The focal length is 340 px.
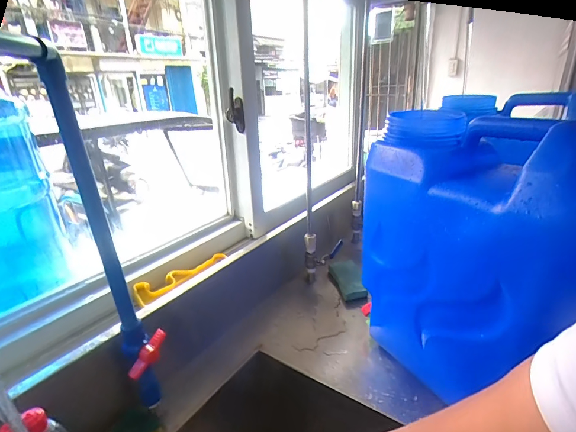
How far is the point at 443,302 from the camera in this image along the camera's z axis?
1.484 feet

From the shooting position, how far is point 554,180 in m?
0.329

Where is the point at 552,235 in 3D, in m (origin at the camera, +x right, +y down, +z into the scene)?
(0.263, 0.019, 0.336)

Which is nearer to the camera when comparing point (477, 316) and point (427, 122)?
point (477, 316)

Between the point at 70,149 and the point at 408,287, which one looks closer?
the point at 70,149

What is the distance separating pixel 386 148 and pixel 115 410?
56.3 centimetres

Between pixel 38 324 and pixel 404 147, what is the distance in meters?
0.601

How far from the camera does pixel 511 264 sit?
36.4 centimetres

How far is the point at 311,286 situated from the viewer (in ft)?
2.818

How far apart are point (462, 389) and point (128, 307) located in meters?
0.460

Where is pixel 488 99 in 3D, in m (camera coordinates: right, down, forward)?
(0.445, -0.260, 0.751)

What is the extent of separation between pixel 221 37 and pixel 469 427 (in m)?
0.750

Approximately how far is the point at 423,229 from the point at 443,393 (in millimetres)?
248

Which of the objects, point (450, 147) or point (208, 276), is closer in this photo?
point (450, 147)

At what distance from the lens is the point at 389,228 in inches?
20.29

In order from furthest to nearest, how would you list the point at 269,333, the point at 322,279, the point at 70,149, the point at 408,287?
the point at 322,279, the point at 269,333, the point at 408,287, the point at 70,149

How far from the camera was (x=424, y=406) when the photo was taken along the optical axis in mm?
526

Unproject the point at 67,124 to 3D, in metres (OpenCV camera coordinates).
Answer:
(-0.238, -0.099, 0.366)

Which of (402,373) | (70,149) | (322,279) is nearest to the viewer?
(70,149)

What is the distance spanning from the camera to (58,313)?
531 mm

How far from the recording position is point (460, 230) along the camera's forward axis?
40.7cm

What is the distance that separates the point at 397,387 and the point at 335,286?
0.314 m

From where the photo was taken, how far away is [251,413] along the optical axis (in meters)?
0.802
